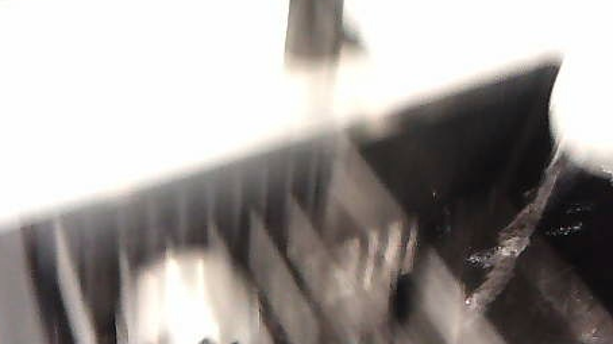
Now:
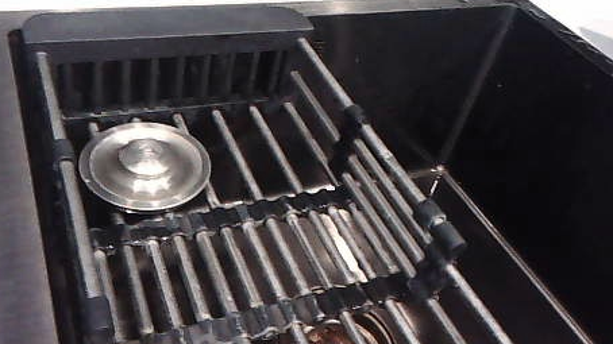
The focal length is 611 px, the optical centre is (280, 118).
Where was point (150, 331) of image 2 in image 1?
out of view
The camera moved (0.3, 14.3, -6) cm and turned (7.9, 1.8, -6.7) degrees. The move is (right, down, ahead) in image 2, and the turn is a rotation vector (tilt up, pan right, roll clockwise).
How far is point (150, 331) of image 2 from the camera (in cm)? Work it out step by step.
In image 1: out of view, so can't triangulate
Depth by eye ~ 33.0 cm
